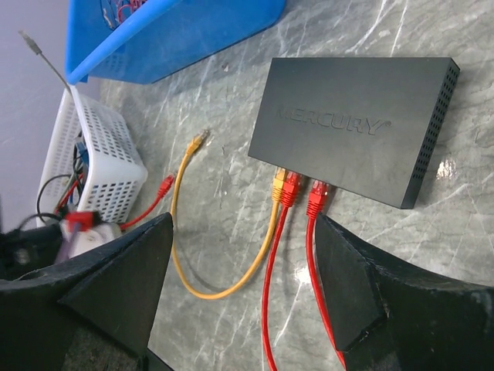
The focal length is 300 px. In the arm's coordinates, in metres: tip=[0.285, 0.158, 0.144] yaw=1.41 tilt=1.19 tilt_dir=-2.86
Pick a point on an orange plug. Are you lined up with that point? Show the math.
Orange plug: at (278, 183)
Where the gripper would land if lowered vertically: (371, 222)
Error right in the picture ≈ -0.082 m
Error up in the picture ≈ 0.037 m
Picture right, in the arm's axes = (cos(yaw), sin(yaw)) = (cos(1.41), sin(1.41)) = (0.160, 0.987)
Picture up, in the arm's axes = (-sin(yaw), cos(yaw)) = (-0.987, 0.160)
Move = error right · picture right + error up · picture up = -0.082 · (0.160, 0.987) + 0.037 · (-0.987, 0.160) = (-0.050, -0.075) m
New position = tip + move = (0.285, 0.158) + (-0.050, -0.075) = (0.235, 0.083) m
Length of the move = √((-0.050)² + (-0.075)²) = 0.090 m
Lined up (within 0.02 m)? 0.090 ≥ 0.02, so no
